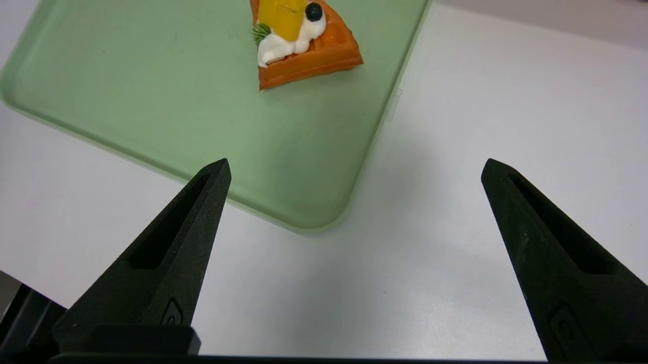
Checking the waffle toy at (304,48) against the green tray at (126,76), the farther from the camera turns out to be the green tray.
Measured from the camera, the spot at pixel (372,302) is 246 mm away.
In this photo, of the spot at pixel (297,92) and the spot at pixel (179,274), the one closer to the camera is the spot at pixel (179,274).
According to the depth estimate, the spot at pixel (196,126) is 296 mm from the camera.
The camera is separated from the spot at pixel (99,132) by 312 mm.
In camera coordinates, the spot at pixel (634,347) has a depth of 61 mm.
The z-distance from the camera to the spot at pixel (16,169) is 321 mm.
